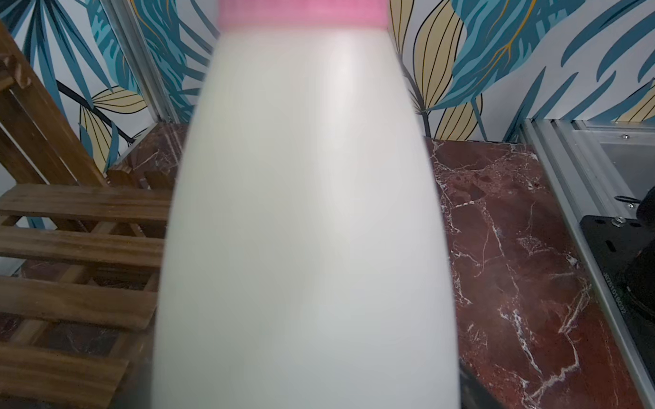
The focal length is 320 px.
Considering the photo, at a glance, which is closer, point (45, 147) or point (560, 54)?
point (45, 147)

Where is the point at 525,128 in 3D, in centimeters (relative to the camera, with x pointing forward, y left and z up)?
(57.8, -34.4, 12.8)

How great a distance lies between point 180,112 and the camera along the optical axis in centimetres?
70.6

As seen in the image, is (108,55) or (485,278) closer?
(485,278)

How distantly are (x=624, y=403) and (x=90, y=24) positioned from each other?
33.03 inches

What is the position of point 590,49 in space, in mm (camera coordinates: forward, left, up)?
(492, -393, 220)

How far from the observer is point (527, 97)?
0.557m

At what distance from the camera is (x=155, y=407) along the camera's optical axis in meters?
0.066

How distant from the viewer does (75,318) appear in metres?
0.200

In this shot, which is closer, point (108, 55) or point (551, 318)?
point (551, 318)

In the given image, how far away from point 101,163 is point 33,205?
0.345m

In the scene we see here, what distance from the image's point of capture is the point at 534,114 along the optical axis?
57.8 centimetres

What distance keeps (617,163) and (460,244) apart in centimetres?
29.9

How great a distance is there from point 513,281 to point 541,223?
0.103 m

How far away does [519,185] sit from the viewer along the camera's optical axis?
19.01 inches

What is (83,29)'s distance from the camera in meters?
0.500

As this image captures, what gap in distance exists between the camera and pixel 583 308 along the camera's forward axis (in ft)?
1.191

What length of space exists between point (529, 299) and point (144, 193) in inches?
16.09

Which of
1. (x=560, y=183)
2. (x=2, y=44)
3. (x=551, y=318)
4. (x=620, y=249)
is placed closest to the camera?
(x=2, y=44)

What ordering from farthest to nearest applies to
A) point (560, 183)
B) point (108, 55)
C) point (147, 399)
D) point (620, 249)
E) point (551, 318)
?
point (108, 55) > point (560, 183) > point (620, 249) > point (551, 318) > point (147, 399)

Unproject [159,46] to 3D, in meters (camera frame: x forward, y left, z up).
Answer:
(0.595, 0.339, 0.299)

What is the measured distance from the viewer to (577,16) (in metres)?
0.463

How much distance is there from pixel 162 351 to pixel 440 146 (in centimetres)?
54.8
